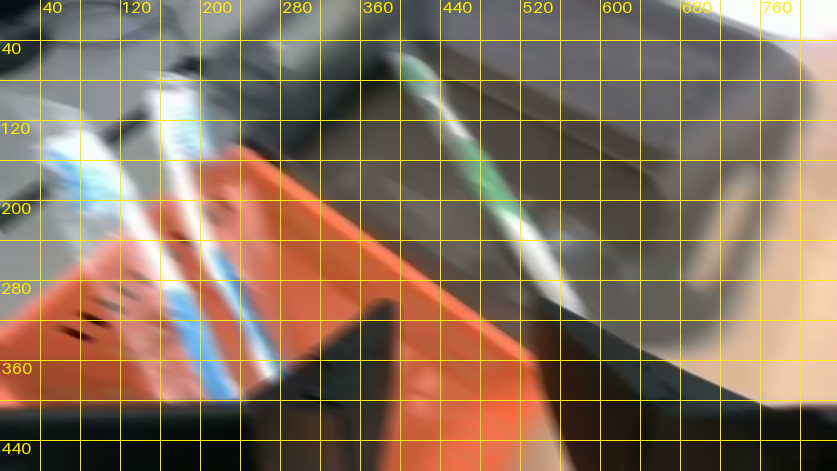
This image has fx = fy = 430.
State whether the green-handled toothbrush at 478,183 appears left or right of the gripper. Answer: Right
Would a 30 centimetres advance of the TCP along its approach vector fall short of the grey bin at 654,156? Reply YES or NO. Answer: NO
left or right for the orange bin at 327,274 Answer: Left
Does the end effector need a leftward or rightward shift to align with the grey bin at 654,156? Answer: Right
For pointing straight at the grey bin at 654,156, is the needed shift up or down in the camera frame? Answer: Up
